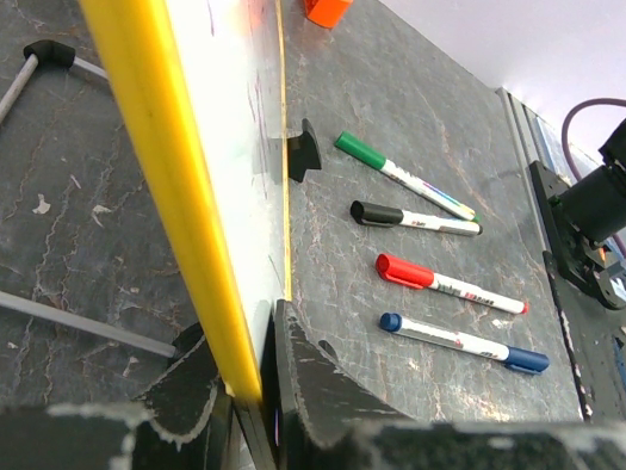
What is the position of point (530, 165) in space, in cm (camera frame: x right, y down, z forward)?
(25.5, -8.2, 63.9)

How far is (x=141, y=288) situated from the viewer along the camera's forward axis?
8.32 inches

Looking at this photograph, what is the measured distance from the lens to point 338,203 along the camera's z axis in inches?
13.44

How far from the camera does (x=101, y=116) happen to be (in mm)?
258

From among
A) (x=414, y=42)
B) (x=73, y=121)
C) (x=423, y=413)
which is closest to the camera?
(x=73, y=121)

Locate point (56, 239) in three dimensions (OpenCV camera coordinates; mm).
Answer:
(-104, 2, 201)

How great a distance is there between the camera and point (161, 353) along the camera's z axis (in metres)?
0.197

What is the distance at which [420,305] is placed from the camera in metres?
0.326

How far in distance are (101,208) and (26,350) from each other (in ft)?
0.248

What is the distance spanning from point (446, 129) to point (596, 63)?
36.7 centimetres

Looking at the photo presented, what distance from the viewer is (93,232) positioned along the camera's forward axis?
21.3 centimetres

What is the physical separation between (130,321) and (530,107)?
771mm

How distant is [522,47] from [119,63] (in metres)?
0.815

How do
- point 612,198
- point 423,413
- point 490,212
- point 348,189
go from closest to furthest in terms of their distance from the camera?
point 423,413 < point 348,189 < point 490,212 < point 612,198

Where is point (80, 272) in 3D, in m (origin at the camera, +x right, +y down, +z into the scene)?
(-0.093, 0.015, 0.198)

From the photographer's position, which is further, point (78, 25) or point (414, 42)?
point (414, 42)

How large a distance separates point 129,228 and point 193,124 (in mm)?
186

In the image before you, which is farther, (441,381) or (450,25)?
(450,25)

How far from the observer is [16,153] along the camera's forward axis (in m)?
0.213

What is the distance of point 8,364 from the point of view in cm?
16.2

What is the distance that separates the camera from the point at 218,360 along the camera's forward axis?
81 millimetres

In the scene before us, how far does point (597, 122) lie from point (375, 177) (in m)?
0.586
